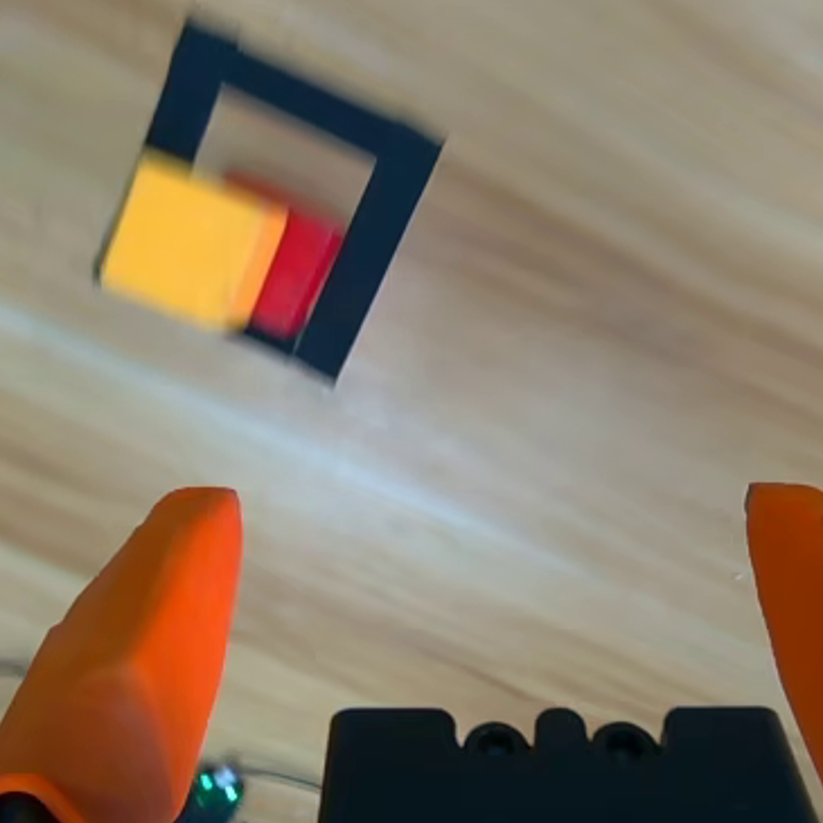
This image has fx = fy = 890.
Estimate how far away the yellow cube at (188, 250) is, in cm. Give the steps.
True size ~ 4.1 cm
Edge pixels: (164, 311), (217, 182)
Apparent size = sqrt((217 - 164)**2 + (311 - 182)**2) = 139 px
Depth = focal length * true size / apparent size = 890 * 4.1 / 139 = 26.3 cm
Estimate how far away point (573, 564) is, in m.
0.37
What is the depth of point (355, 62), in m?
0.32
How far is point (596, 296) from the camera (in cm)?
34.3
